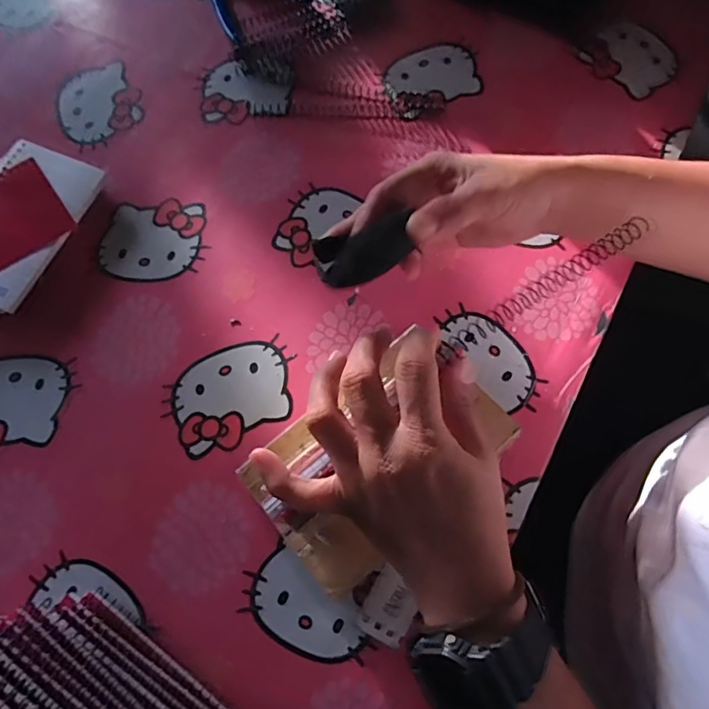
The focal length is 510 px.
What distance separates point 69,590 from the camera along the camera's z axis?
330 mm

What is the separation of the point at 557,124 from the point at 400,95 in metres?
0.134

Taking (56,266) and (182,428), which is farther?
(56,266)

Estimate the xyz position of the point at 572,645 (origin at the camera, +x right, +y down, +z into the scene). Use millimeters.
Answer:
(161, 216, 358)

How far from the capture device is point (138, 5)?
20.33 inches

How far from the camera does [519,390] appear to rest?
35.2 centimetres

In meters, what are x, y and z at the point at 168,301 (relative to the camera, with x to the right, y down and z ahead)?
(-0.139, -0.039, 0.401)

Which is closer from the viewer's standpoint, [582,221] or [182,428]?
[582,221]

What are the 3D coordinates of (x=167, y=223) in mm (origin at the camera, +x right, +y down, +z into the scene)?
(-148, -103, 425)

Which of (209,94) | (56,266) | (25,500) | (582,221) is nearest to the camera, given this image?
(582,221)

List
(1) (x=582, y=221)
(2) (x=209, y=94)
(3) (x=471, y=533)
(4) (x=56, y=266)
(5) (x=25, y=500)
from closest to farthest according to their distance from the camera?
(3) (x=471, y=533), (1) (x=582, y=221), (5) (x=25, y=500), (4) (x=56, y=266), (2) (x=209, y=94)

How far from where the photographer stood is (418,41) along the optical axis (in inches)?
18.55

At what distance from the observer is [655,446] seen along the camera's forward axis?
36.5 centimetres

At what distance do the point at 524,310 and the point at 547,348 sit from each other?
3.3 cm

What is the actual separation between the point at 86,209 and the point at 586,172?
36.8 centimetres

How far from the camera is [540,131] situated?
0.427 metres

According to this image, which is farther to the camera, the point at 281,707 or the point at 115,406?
the point at 115,406

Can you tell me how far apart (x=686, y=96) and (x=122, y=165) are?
476mm

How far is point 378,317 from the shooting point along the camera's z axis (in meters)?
0.382

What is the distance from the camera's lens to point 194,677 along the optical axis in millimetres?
302

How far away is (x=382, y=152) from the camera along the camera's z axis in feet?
1.416

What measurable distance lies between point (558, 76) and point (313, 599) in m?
0.461

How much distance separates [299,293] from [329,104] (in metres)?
0.176
